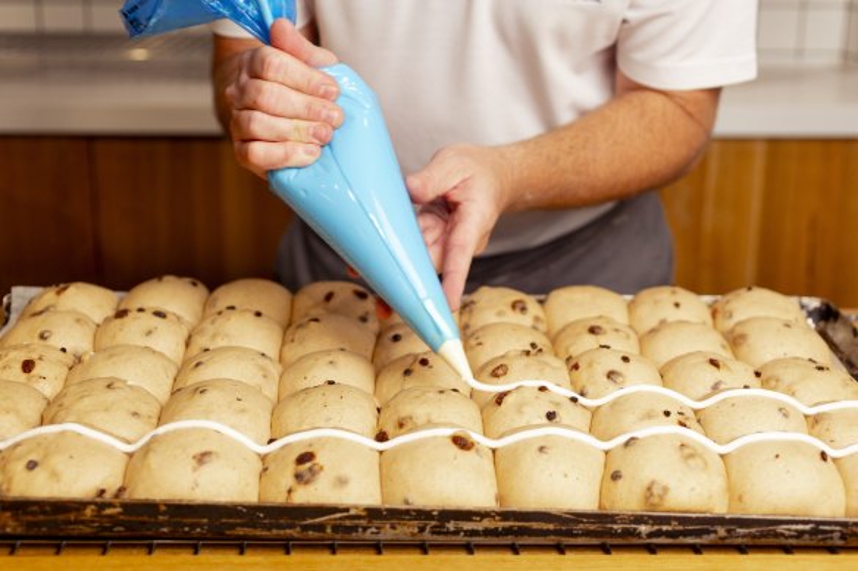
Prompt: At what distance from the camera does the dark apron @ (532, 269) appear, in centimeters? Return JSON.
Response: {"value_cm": 139.4}

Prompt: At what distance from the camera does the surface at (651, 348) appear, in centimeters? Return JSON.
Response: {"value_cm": 112.3}

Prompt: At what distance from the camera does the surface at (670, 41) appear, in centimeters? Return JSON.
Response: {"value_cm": 129.2}

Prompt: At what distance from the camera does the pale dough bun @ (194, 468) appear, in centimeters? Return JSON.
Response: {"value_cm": 94.7}

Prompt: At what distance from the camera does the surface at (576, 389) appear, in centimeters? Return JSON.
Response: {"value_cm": 105.6}

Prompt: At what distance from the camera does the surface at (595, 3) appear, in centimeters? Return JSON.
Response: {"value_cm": 128.1}

